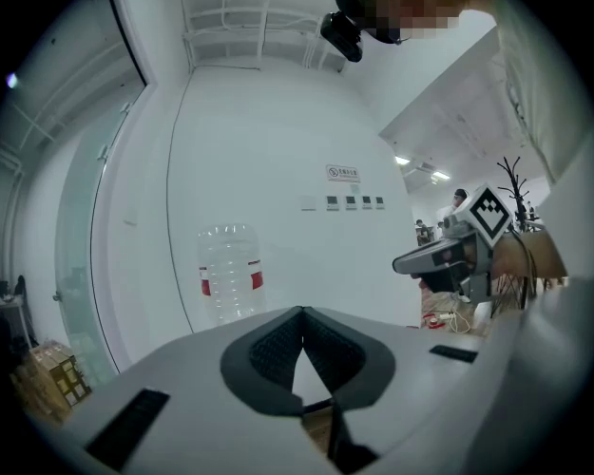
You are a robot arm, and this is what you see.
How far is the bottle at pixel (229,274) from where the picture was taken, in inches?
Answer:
about 17.8 inches
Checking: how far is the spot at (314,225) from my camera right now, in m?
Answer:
about 0.817 metres
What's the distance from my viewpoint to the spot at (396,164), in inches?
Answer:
about 43.6 inches
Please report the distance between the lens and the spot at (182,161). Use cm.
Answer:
about 66.5 centimetres
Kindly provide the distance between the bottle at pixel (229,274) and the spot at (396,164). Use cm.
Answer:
about 156.4 centimetres
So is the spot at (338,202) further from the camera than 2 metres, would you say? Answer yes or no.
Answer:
no
